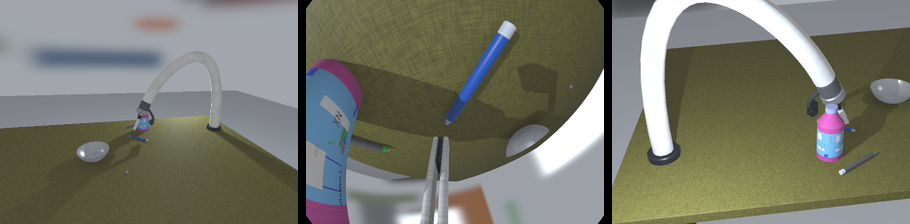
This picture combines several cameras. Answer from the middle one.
Distance (the surface at x=458, y=132, the marker near x=481, y=69) = 11 centimetres
the surface at x=500, y=94 distance to camera = 13 centimetres
which farther the bowl near x=524, y=138 vs the marker near x=481, y=69 = the bowl
depth to the surface at x=497, y=35 = 6 centimetres
closer to viewer the surface at x=383, y=108 vs the surface at x=450, y=128 = the surface at x=383, y=108
the surface at x=428, y=22 z distance from camera = 5 centimetres
camera-to-surface at x=458, y=132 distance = 17 centimetres
the surface at x=432, y=106 depth from viewpoint = 11 centimetres
